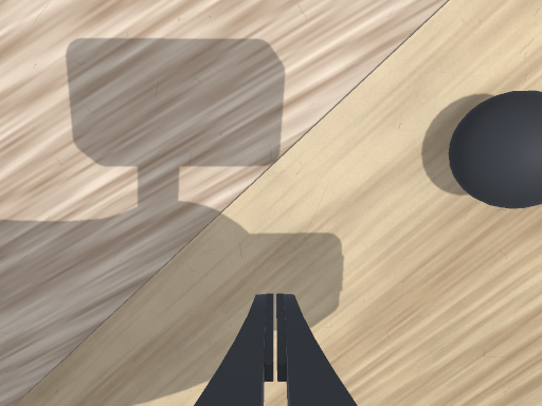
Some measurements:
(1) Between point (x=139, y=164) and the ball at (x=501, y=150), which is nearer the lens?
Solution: The ball at (x=501, y=150)
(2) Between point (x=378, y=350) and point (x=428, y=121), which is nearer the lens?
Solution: Point (x=428, y=121)
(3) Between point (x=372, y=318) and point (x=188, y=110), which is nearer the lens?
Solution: Point (x=188, y=110)
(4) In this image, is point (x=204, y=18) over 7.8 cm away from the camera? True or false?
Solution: True
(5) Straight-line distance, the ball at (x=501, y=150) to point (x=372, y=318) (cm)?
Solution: 9.3 cm
